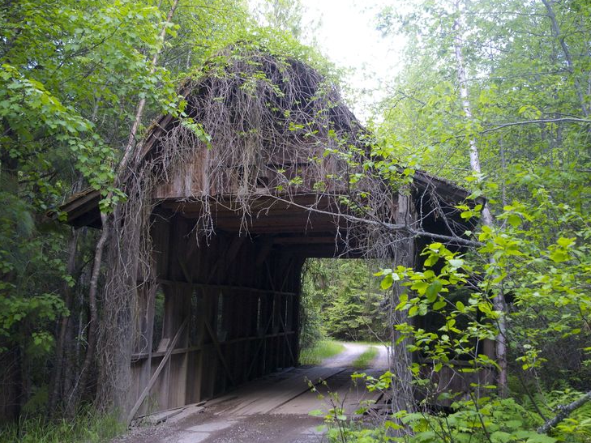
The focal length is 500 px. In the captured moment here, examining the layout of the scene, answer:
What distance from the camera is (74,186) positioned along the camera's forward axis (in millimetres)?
10190

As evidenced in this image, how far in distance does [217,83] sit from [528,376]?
290 inches

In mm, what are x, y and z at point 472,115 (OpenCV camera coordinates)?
(2600, -1562, 7324)

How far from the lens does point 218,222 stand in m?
9.19

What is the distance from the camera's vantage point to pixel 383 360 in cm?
1675

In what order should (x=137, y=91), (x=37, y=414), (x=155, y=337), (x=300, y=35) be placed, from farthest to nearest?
1. (x=300, y=35)
2. (x=155, y=337)
3. (x=37, y=414)
4. (x=137, y=91)

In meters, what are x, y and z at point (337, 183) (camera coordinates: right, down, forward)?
(0.59, -0.53, 7.00)

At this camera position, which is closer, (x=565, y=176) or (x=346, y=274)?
(x=565, y=176)

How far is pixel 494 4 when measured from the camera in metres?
11.7

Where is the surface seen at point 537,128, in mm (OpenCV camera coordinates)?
(4564, -1755, 9331)

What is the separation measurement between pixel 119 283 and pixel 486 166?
8.28 m

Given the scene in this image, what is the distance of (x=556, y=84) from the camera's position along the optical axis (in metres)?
7.88

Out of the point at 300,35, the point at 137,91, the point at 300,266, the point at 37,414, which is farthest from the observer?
the point at 300,35

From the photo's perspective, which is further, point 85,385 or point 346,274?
point 346,274

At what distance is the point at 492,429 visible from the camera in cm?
378

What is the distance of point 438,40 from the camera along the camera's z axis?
34.7 feet

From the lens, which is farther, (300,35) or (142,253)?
(300,35)

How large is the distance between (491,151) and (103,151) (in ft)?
19.6

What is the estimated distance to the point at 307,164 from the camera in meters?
7.45

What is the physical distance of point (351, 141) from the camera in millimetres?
7087

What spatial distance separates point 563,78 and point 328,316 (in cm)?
1909

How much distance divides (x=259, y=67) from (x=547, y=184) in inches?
175

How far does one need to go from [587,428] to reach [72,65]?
7653 mm
